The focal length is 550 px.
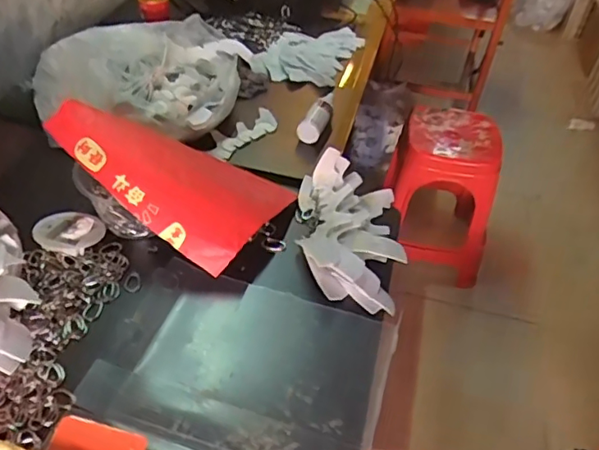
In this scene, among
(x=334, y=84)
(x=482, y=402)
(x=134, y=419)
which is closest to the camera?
(x=134, y=419)

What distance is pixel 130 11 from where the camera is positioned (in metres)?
1.367

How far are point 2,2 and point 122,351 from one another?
2.216ft

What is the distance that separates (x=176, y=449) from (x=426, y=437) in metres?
1.278

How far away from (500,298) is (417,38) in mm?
1545

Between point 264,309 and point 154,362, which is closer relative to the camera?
point 154,362

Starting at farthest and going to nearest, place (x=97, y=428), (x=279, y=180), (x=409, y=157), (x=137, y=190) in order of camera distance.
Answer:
1. (x=409, y=157)
2. (x=279, y=180)
3. (x=137, y=190)
4. (x=97, y=428)

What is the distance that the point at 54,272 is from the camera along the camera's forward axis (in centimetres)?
69.6

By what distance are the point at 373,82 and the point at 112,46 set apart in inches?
58.15

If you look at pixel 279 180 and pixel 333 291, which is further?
pixel 279 180

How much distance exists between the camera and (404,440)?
65.33 inches

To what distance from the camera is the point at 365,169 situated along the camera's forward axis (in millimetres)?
2320

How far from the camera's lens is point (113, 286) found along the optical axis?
696 millimetres

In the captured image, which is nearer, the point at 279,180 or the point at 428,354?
the point at 279,180

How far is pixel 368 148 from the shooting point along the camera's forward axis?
2222mm

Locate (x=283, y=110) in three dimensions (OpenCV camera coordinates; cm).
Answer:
(-2.9, -21.0, 101.2)

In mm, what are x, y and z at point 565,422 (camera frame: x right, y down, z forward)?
(824, 611, 1708)

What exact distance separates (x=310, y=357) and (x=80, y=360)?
261mm

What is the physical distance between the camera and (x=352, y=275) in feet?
2.274

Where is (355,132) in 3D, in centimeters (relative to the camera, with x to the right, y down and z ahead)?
(23.1, -37.9, 226.7)

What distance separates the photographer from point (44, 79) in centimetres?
88.6

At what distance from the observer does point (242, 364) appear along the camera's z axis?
2.066 ft

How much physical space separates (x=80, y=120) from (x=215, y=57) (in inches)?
14.77
